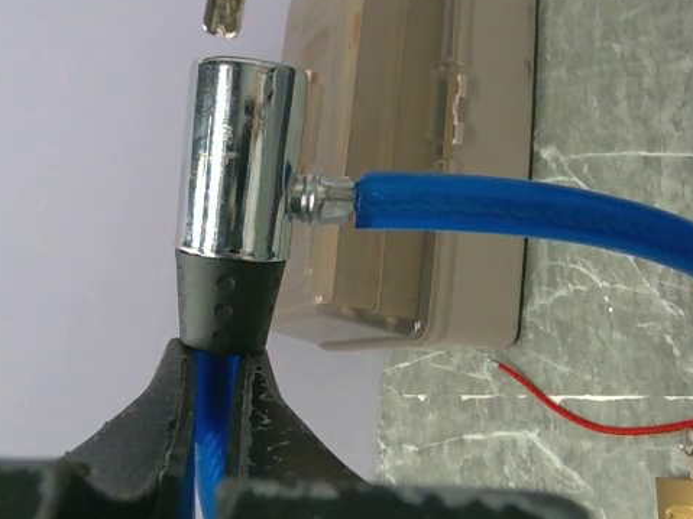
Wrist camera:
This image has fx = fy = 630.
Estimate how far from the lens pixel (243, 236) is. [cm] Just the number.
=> 12.4
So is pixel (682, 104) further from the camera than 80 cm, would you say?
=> No.
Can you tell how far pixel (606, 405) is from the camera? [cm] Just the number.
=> 51.4
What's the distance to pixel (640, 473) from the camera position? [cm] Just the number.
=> 47.6
